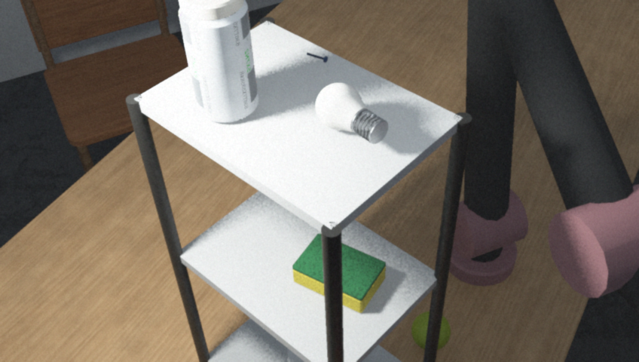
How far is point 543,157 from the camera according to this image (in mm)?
1427

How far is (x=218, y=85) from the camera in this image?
0.684 meters

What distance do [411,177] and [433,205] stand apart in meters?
0.084

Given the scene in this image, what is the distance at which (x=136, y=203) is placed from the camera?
137.5 centimetres

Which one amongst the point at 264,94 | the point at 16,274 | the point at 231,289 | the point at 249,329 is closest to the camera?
the point at 264,94

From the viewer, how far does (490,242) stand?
1.142m

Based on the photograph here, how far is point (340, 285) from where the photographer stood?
2.175 ft

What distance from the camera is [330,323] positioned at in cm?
70.2

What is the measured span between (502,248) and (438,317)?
0.324m

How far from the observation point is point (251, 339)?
1.133 m

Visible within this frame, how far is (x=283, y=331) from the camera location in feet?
2.768

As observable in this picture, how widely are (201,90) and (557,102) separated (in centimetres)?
38.7

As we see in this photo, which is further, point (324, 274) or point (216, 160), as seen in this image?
point (216, 160)

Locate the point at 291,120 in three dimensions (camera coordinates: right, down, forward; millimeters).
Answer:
(-29, -61, 724)

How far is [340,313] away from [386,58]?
108.6 cm

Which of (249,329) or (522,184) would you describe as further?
(522,184)

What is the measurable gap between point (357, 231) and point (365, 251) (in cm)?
3.6

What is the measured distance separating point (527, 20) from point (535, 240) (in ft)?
1.804

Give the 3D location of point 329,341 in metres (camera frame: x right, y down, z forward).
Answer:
(0.010, 0.162, 0.726)

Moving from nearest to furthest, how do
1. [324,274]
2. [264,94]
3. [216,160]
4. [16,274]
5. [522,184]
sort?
1. [324,274]
2. [216,160]
3. [264,94]
4. [16,274]
5. [522,184]

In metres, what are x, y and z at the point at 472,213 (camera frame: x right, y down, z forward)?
(0.243, 0.051, 1.137)

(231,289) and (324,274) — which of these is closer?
(324,274)

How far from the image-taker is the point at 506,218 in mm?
1142
